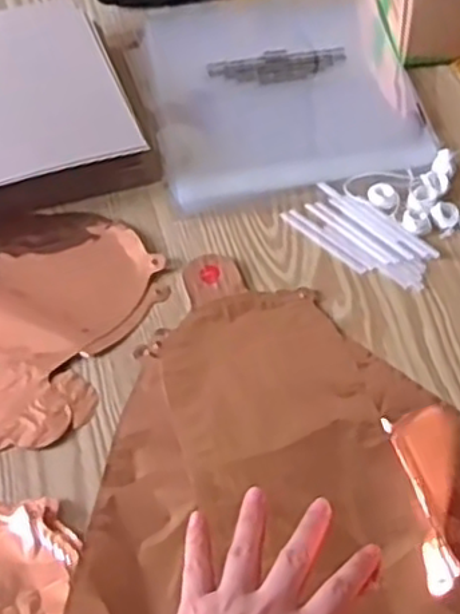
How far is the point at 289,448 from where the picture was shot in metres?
0.50

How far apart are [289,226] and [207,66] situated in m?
0.18

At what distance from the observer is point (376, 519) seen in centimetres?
46.6

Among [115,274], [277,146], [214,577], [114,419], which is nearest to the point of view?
[214,577]

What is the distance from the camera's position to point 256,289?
573 mm

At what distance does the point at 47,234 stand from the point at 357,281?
0.746 feet

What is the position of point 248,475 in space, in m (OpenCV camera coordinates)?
(0.011, 0.104, 0.486)

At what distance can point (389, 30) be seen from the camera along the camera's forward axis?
72.4 cm

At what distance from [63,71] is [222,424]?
12.49 inches

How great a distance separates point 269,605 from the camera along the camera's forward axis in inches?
16.22

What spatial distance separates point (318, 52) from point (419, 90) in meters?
0.09

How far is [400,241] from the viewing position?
23.00 inches

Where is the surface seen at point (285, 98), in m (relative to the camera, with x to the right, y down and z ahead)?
(0.048, -0.168, 0.685)

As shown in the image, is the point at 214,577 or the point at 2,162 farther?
the point at 2,162

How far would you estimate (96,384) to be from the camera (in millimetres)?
535

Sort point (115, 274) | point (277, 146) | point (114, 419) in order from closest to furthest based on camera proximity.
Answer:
point (114, 419) → point (115, 274) → point (277, 146)

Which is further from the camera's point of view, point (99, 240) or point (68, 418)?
point (99, 240)

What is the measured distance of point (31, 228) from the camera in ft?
2.04

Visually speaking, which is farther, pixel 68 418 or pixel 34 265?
pixel 34 265

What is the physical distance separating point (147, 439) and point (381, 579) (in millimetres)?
169

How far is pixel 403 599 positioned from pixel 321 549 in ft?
0.18

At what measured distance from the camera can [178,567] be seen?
451 mm

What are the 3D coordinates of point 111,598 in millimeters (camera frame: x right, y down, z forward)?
(-67, 164, 442)
